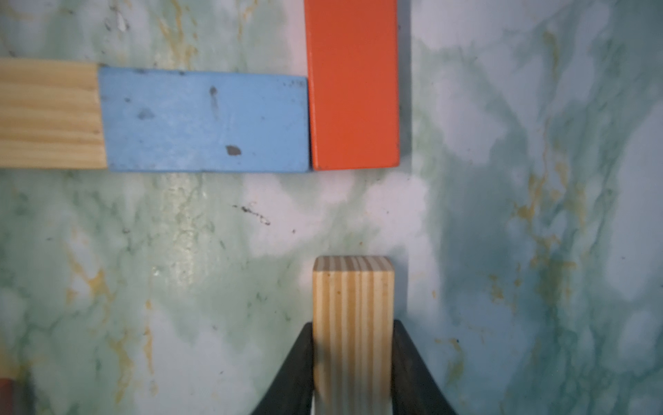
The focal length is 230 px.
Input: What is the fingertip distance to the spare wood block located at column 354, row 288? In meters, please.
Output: 0.028 m.
